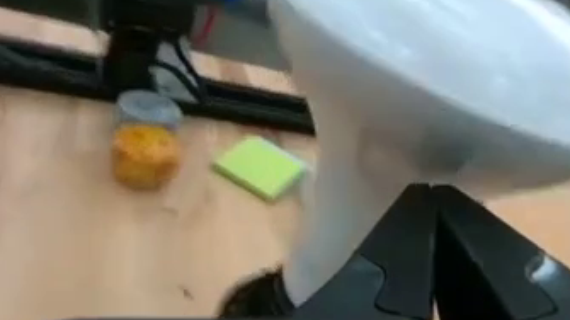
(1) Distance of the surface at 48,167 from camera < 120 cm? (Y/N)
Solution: Y
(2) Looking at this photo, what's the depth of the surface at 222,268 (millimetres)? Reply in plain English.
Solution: The estimated depth of the surface at 222,268 from the camera is 484 mm.
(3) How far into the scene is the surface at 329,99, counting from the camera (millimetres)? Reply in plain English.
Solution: The surface at 329,99 appears at a camera distance of 118 mm.
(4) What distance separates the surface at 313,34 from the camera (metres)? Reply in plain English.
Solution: In camera coordinates, the surface at 313,34 has a depth of 0.109 m.
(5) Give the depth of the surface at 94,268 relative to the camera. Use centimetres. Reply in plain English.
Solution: The depth of the surface at 94,268 is 44.5 cm.
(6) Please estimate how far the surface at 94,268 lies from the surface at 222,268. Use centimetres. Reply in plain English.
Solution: The distance of the surface at 94,268 from the surface at 222,268 is about 9.7 cm.
